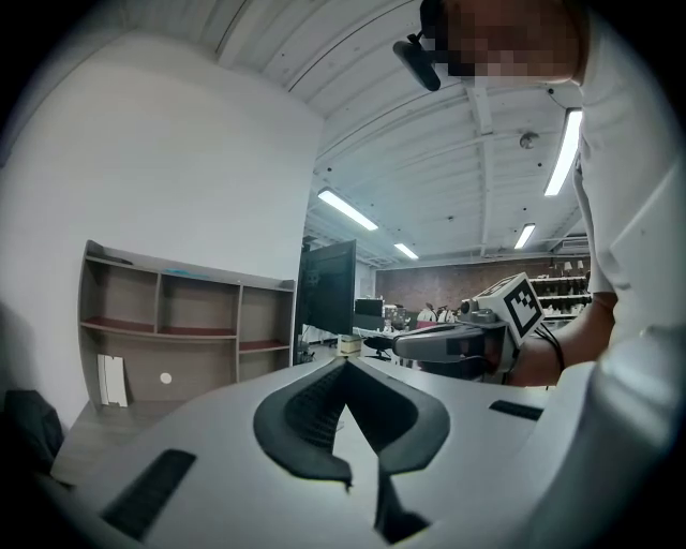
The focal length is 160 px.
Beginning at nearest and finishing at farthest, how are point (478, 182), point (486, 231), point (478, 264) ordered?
point (478, 182) → point (486, 231) → point (478, 264)

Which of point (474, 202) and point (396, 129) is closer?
point (396, 129)

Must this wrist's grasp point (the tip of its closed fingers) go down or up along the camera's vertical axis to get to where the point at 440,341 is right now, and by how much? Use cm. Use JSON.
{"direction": "down", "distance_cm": 2.1}

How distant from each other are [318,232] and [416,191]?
7.842 ft

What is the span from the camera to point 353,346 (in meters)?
3.146

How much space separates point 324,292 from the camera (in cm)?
132.9

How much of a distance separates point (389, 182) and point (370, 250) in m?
2.363

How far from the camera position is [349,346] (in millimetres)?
3105

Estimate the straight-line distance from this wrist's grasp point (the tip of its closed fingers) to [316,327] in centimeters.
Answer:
130.7

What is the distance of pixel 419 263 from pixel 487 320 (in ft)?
17.334

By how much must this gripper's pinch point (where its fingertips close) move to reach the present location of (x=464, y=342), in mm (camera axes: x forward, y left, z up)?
(33, -126, -21)

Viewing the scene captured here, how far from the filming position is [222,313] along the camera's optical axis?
0.638 m

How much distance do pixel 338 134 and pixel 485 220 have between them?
2.766 m

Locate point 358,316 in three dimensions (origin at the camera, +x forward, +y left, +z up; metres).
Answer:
(2.959, -0.312, -0.803)

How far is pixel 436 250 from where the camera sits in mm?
4198

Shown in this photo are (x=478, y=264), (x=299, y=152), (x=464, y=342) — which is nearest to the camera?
(x=464, y=342)

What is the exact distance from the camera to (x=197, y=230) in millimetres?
567

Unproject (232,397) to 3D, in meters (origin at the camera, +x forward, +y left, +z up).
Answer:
(0.054, 0.050, -0.056)

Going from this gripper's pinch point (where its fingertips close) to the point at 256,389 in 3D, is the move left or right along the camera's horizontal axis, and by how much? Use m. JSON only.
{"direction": "left", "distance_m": 0.051}

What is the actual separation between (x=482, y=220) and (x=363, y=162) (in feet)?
8.739

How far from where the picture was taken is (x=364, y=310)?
2915 millimetres

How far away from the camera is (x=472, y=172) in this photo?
5.140 ft

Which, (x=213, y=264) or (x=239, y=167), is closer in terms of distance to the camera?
(x=213, y=264)

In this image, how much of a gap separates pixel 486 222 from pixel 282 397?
3.573 meters

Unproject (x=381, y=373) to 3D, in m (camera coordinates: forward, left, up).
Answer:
(0.084, -0.023, -0.058)

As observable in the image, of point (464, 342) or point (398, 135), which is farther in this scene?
point (398, 135)

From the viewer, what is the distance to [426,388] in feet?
0.199
